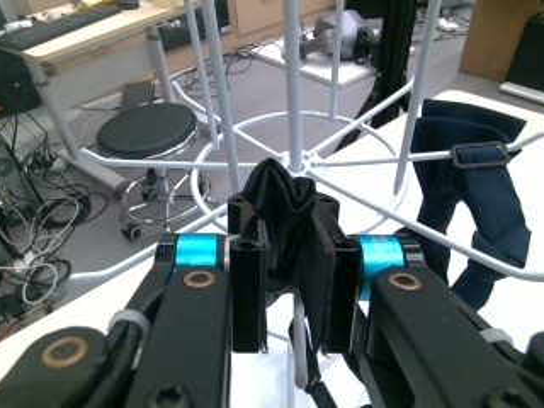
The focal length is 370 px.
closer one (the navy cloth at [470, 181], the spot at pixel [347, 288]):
the spot at pixel [347, 288]
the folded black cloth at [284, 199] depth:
103 mm
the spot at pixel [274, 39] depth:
2830 mm
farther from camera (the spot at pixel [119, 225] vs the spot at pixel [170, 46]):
the spot at pixel [170, 46]
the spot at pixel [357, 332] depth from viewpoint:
82 mm
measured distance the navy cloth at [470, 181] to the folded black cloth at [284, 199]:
104 mm
